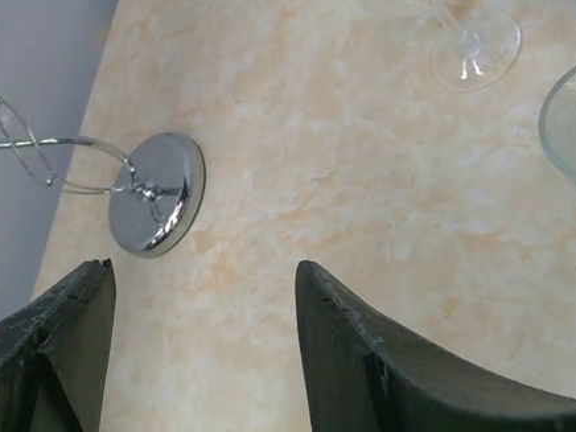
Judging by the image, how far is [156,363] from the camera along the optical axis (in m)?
0.57

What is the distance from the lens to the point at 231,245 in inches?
21.89

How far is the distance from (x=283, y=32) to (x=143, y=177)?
0.23 m

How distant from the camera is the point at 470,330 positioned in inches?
15.65

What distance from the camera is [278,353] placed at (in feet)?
1.59

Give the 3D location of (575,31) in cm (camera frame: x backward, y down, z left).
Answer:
(-41.3, -12.8, -19.6)

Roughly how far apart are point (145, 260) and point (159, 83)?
9.38 inches

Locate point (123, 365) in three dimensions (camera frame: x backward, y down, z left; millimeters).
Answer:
(-601, 160, 177)

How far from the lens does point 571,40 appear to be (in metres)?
0.41

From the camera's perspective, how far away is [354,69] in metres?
0.53

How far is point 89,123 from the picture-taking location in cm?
80.8

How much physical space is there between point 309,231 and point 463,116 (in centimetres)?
15.4

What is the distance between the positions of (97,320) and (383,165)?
1.238 feet

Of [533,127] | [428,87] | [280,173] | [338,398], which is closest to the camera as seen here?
[338,398]

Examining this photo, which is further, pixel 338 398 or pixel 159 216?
pixel 159 216

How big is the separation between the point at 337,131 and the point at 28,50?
55.7cm

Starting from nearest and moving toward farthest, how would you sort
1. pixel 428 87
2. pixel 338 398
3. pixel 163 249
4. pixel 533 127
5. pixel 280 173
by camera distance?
pixel 338 398 < pixel 533 127 < pixel 428 87 < pixel 280 173 < pixel 163 249

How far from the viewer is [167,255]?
0.61m

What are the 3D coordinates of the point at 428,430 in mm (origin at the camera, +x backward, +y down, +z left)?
(-62, 22, -14)

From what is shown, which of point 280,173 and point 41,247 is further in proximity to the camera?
point 41,247

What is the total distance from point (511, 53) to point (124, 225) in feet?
1.41

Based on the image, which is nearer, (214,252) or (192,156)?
(214,252)

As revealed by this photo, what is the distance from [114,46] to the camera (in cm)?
83.1
